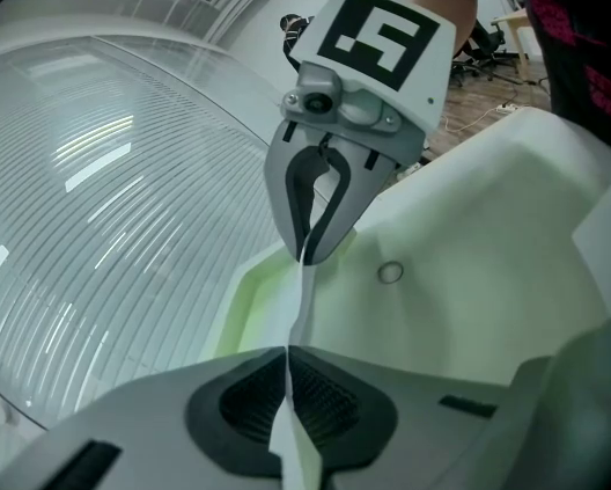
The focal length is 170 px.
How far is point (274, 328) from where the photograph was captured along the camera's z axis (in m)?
0.216

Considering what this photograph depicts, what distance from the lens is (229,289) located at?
0.279m

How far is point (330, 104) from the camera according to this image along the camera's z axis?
101 millimetres

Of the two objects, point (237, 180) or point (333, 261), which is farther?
point (237, 180)

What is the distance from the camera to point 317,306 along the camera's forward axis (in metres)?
0.202

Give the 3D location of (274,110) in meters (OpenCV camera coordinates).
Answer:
(-0.189, -0.947, 1.069)

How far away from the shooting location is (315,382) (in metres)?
0.068

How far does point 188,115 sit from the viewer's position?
43.3 centimetres

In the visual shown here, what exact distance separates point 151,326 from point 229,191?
0.374 m

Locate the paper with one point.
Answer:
(304, 305)

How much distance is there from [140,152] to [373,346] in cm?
54.6

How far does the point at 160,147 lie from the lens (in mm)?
321

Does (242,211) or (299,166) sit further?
(242,211)

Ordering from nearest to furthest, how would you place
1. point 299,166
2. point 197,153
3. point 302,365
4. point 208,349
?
1. point 302,365
2. point 299,166
3. point 208,349
4. point 197,153

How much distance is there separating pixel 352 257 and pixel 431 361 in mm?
145

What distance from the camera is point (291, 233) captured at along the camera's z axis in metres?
0.141

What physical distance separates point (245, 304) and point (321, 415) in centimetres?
23.5

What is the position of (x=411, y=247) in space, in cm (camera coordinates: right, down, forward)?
(11.7, 0.1, 18.1)
